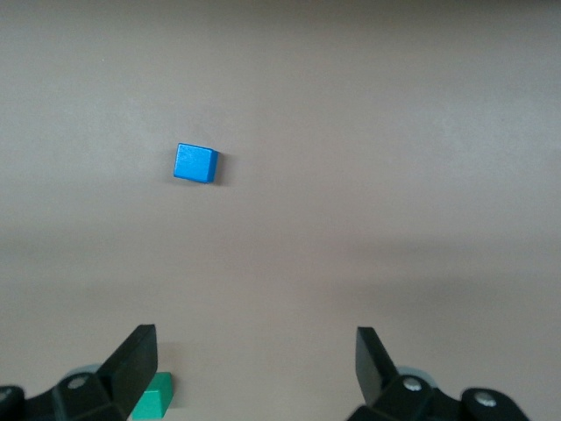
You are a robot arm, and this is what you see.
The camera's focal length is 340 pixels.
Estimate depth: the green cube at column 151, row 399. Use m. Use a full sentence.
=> The green cube at column 151, row 399 has a depth from the camera of 0.521m.
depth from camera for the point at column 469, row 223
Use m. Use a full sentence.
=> The z-distance from the camera to the point at column 469, row 223 is 0.540m.
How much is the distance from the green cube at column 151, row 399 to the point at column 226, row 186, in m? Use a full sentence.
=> Going straight from the green cube at column 151, row 399 to the point at column 226, row 186 covers 0.351m.
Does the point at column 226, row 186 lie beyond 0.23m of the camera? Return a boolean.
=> True
